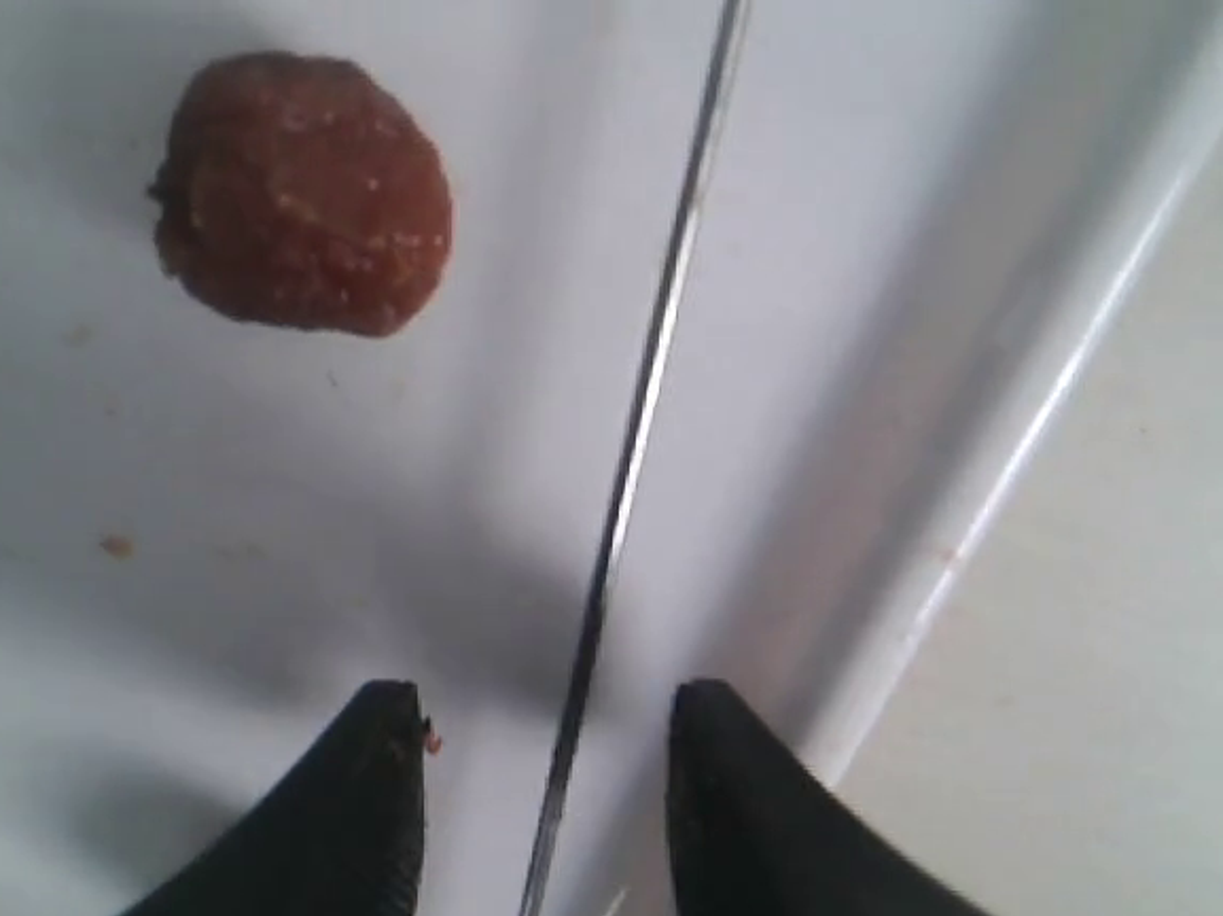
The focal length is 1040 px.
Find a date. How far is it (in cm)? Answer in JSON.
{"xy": [306, 191], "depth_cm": 8.5}
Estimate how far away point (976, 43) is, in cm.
10.5
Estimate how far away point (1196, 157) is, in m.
0.109
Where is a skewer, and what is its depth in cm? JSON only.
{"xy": [639, 403], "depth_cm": 12.0}
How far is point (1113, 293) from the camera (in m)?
0.114
